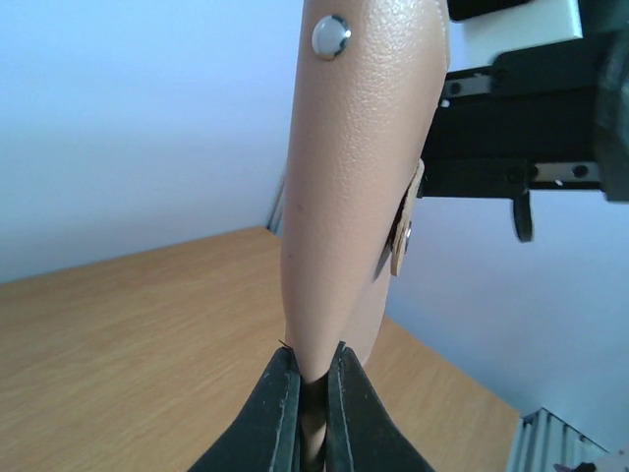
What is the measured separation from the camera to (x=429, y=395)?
2.194 ft

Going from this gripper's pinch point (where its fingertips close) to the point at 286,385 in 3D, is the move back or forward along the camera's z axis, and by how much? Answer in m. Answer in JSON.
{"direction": "back", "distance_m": 0.022}

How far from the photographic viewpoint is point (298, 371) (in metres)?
0.084

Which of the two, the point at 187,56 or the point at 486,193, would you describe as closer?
the point at 486,193

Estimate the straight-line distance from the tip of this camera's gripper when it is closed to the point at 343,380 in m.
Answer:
0.022

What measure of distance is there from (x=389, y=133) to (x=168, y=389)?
1.731 feet

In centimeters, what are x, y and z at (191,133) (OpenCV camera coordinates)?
(-21.5, -17.9, 68.7)

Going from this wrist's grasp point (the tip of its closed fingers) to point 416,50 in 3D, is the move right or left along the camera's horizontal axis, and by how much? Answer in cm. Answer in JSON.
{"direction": "right", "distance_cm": 1.9}

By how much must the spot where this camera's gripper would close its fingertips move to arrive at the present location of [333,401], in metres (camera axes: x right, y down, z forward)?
(0.003, -0.003, -0.026)

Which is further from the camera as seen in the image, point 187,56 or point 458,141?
point 187,56

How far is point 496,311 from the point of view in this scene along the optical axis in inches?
29.50

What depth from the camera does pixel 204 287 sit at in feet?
2.334

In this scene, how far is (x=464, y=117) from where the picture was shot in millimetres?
188

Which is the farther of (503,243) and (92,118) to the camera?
(503,243)

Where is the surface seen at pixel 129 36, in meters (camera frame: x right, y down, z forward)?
(-0.249, -0.269, 0.522)

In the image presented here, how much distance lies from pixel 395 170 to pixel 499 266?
741mm

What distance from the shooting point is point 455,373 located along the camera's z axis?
0.746 m

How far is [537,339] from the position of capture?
0.718 meters

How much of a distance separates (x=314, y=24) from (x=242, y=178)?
2.659ft

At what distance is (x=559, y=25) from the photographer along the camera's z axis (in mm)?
163

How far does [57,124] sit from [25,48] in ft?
0.316

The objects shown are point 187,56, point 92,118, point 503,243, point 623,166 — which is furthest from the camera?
point 503,243

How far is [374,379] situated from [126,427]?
389 millimetres

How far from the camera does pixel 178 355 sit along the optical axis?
55.8 cm

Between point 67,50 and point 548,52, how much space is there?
21.00 inches

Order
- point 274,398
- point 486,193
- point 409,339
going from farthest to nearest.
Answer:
point 409,339, point 486,193, point 274,398

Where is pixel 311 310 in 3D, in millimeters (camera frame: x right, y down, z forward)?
(0, 17, 83)
